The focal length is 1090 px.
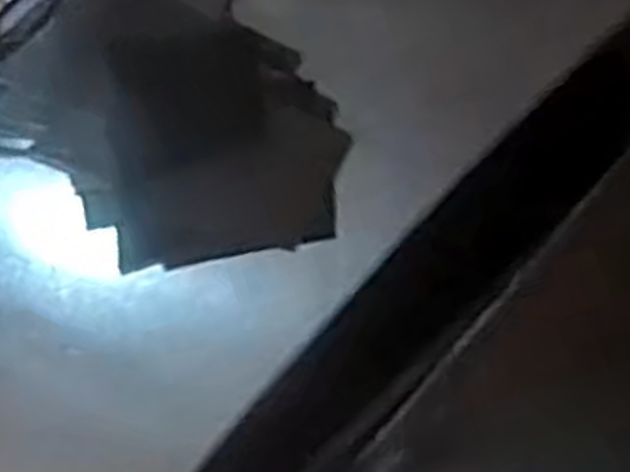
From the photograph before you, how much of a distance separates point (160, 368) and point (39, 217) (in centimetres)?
11.1

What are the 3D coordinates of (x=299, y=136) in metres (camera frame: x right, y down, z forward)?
(-0.009, -0.057, 0.626)

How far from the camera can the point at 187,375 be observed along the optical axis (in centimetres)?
57.2

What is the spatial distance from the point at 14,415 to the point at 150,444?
0.07 meters

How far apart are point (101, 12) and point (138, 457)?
0.890ft

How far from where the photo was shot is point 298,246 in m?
0.60

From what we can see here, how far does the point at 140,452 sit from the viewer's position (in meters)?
0.56

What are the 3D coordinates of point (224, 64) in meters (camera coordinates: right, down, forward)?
(-0.054, -0.102, 0.642)

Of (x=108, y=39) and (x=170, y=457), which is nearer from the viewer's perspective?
(x=170, y=457)

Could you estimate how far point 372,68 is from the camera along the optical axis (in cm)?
64.9

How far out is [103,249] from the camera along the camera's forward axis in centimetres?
59.1

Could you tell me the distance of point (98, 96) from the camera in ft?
2.07

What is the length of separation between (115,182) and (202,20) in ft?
0.40

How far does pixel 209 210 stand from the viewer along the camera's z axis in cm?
60.6

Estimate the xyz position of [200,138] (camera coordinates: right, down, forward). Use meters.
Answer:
(-0.066, -0.056, 0.622)

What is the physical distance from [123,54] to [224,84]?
0.07 metres

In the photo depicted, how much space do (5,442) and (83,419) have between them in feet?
0.13

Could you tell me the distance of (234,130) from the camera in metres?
0.62

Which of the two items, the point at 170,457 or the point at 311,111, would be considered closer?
the point at 170,457

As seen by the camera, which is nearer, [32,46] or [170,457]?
[170,457]

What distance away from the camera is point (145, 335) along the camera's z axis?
577 mm
